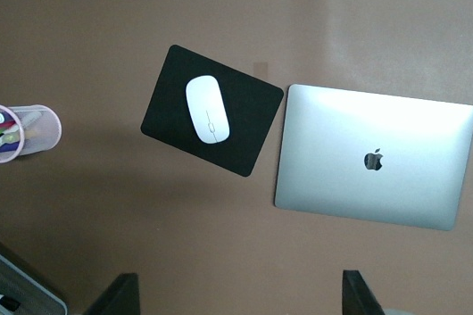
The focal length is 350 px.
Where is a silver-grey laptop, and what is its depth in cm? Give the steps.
Location: (371, 157)
Edges: (282, 145), (465, 168)
Size in pixels = √((465 - 282)² + (168 - 145)²) = 184 px
Physical size ≈ 30.0 cm
Depth = focal length × physical size / size in pixels = 350 × 30.0 / 184 = 57.1 cm
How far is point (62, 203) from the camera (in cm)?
63.1
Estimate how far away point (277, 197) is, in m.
0.592
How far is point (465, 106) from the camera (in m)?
0.547
